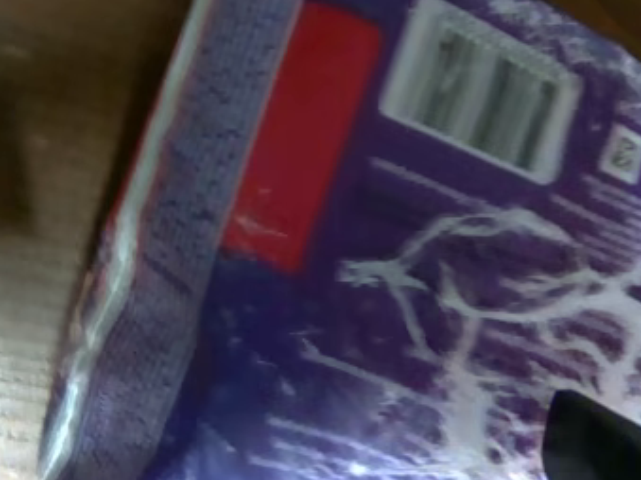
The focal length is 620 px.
depth separation pixel (458, 273) to pixel (12, 318): 3 centimetres
depth separation pixel (386, 57) to pixel (23, 433): 5 centimetres
depth separation pixel (343, 256) to pixel (630, 299): 2 centimetres
estimated depth of pixel (537, 23): 10 centimetres
